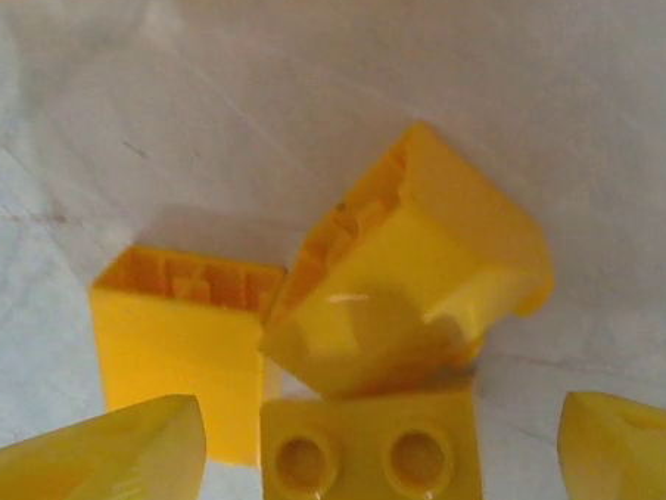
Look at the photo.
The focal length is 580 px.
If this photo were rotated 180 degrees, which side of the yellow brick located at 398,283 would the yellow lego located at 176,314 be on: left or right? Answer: right
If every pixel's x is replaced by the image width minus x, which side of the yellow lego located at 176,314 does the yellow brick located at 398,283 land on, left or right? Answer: left
